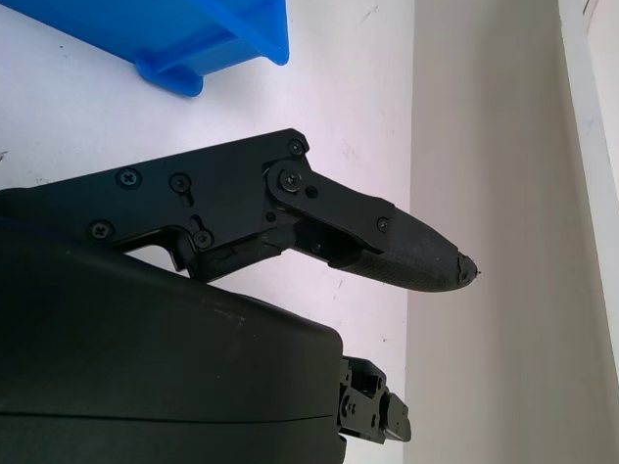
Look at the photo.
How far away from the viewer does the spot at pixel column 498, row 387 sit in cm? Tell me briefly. Estimated at 43.9 centimetres.
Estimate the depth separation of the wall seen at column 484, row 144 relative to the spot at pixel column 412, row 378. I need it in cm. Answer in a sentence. The wall seen at column 484, row 144 sits 7.2 centimetres further back.
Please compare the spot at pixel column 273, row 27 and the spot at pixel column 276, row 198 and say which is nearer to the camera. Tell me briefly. Going with the spot at pixel column 276, row 198.
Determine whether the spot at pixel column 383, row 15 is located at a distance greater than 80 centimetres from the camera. No.
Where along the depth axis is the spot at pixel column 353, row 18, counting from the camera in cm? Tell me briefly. 45.6 centimetres or so.
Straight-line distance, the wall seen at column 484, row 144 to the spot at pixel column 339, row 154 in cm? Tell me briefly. roughly 27.8 centimetres
